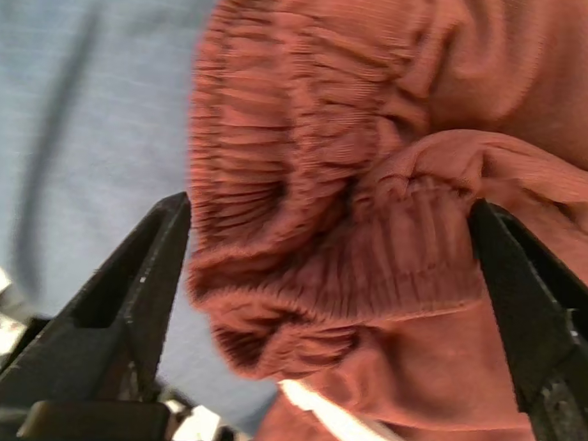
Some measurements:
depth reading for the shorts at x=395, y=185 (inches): 5
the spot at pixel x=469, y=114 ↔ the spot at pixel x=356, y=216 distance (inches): 2
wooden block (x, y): no wooden block in view
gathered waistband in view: yes
